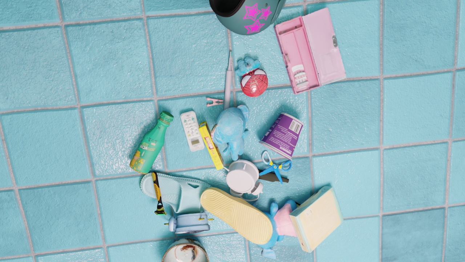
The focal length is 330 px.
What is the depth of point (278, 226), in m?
1.100
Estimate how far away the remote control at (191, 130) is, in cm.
109.7
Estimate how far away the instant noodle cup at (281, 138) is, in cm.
108.6
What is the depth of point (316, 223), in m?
1.115
